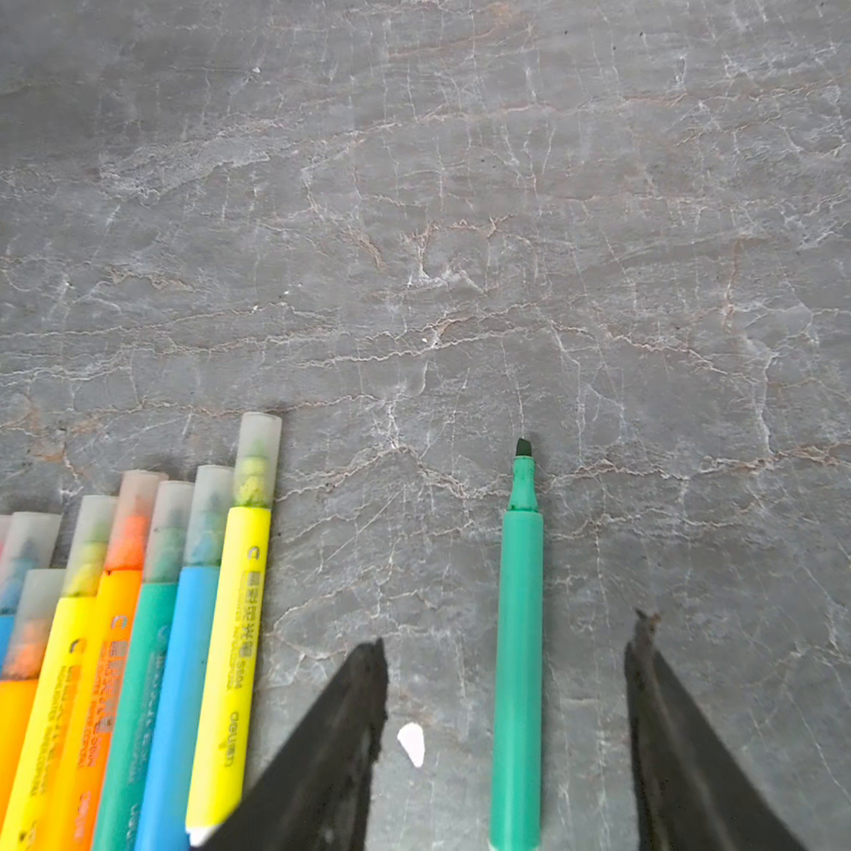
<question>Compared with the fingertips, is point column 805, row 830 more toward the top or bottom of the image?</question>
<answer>Bottom</answer>
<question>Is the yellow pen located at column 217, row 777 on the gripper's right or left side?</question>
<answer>Left</answer>
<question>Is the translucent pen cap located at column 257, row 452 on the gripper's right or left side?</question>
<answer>Left</answer>
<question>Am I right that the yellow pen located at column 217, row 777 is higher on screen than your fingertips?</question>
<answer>No</answer>
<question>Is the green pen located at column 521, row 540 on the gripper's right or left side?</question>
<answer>Right</answer>
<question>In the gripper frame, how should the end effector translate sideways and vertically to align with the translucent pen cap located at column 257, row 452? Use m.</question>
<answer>0.093 metres left; 0.026 metres down</answer>
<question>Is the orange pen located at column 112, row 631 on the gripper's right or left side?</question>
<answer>Left</answer>
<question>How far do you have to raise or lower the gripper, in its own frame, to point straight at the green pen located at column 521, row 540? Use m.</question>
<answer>0.038 metres down</answer>
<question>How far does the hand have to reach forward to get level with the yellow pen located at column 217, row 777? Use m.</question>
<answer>0.033 metres</answer>
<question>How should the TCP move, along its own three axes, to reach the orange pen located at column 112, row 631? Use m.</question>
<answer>0.137 metres left; 0.069 metres down; 0.065 metres forward</answer>
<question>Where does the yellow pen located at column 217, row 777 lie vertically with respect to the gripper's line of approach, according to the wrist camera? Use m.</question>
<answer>0.094 metres down</answer>
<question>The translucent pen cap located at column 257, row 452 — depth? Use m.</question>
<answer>0.201 metres</answer>
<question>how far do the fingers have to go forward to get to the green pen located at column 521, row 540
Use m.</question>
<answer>0.073 metres</answer>
